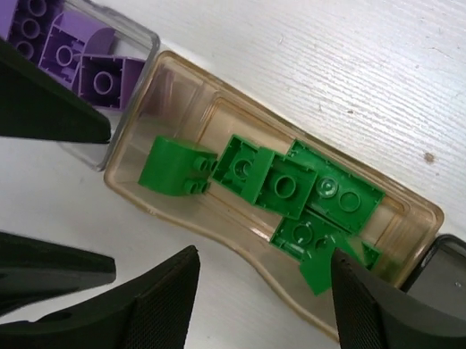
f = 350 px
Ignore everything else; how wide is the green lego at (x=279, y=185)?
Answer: 0.036 m
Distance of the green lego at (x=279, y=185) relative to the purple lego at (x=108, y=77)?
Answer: 0.125 m
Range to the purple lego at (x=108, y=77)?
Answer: 0.212 m
